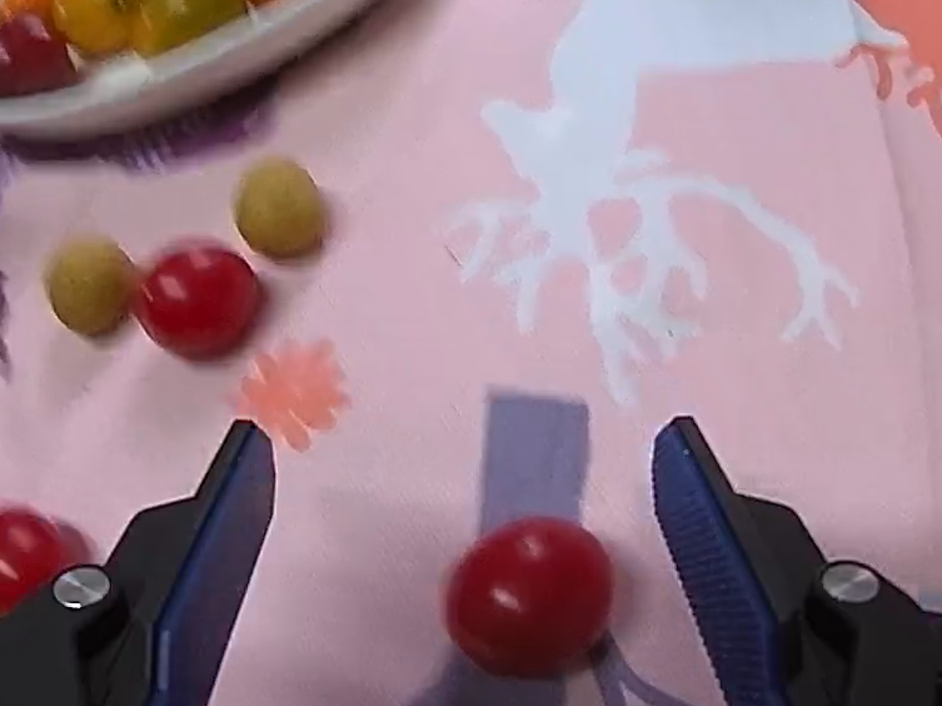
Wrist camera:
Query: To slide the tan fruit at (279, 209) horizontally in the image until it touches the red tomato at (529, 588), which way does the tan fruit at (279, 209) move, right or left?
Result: right
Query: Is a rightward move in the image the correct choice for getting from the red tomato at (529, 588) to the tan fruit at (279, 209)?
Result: no
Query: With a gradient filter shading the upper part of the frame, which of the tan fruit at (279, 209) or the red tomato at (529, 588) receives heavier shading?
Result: the tan fruit
